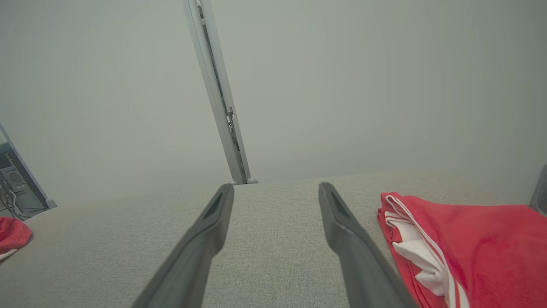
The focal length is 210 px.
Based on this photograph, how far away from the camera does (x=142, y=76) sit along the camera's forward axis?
64.0 cm

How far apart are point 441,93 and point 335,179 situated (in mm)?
417

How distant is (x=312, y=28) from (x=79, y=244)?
0.672 meters

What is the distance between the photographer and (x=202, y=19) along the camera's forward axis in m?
0.566

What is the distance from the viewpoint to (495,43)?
48.1 cm

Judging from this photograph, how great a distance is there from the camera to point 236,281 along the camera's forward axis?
225 mm

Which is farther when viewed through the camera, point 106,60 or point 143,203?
point 106,60

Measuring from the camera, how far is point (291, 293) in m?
0.205

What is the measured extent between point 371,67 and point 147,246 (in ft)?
2.093

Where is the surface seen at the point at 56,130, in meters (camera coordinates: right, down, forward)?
(-0.827, -0.156, 0.769)

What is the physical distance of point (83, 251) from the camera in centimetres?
31.4

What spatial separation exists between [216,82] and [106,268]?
537mm

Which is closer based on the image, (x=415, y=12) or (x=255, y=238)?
(x=255, y=238)

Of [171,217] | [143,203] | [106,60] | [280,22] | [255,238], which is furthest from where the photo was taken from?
[106,60]

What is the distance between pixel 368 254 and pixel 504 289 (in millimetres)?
186

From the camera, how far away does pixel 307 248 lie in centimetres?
25.3

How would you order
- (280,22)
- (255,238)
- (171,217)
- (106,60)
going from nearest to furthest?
(255,238)
(171,217)
(280,22)
(106,60)

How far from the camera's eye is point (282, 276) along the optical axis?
0.223 m

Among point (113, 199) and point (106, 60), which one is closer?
point (113, 199)

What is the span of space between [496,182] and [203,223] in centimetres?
90.9

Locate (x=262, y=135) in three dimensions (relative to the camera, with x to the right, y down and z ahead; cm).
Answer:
(-3.8, -11.7, 68.7)

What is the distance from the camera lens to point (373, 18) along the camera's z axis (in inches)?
19.94

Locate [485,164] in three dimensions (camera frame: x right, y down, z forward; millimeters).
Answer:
(637, -20, 613)
